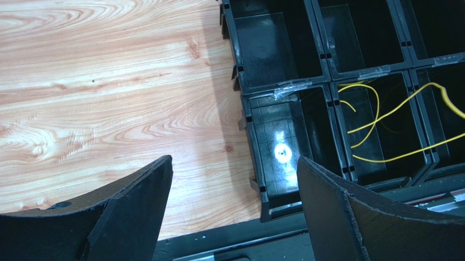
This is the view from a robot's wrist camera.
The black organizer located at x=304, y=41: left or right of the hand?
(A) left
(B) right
B
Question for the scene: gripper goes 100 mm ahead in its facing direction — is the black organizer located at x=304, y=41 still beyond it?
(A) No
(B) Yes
B
